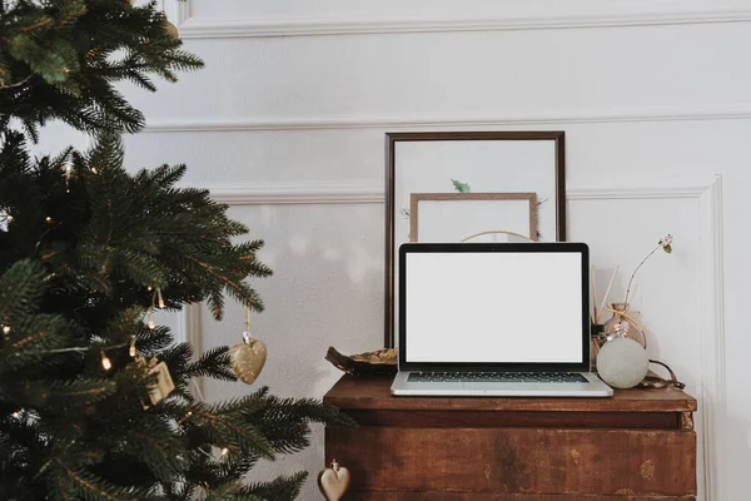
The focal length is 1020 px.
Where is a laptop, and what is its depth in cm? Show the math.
Position in the image: (496, 321)
Endpoints: (401, 313), (588, 328)
Size in the image = sqrt((588 - 401)^2 + (328 - 313)^2) = 188 px
Real size: about 30.6 cm
Depth = focal length * real size / size in the image = 1020 * 30.6 / 188 = 166.0 cm
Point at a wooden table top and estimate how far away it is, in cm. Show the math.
Position in the image: (383, 400)
Endpoints: (323, 397), (696, 407)
Size in the image = sqrt((696 - 323)^2 + (407 - 397)^2) = 373 px
Real size: about 55.6 cm
Depth = focal length * real size / size in the image = 1020 * 55.6 / 373 = 152.0 cm
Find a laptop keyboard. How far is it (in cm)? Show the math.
Position in the image: (497, 377)
Endpoints: (409, 377), (586, 378)
Size in the image = sqrt((586 - 409)^2 + (378 - 377)^2) = 177 px
Real size: about 28.0 cm
Depth = focal length * real size / size in the image = 1020 * 28.0 / 177 = 161.4 cm
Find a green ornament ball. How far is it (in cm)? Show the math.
Position in the image: (622, 362)
Endpoints: (597, 356), (648, 368)
Size in the image = sqrt((648 - 597)^2 + (368 - 356)^2) = 52 px
Real size: about 8.2 cm
Depth = focal length * real size / size in the image = 1020 * 8.2 / 52 = 160.8 cm
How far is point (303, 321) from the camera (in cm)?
189.9
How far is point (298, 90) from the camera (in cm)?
190.3
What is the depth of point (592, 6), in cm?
185.5
